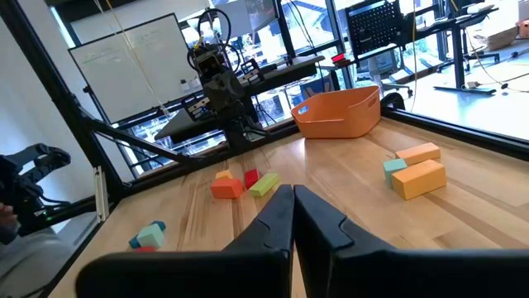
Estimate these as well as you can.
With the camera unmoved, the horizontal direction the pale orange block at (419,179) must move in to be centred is left.
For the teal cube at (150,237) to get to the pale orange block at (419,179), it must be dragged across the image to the right.
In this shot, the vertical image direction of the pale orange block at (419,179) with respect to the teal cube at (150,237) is up.
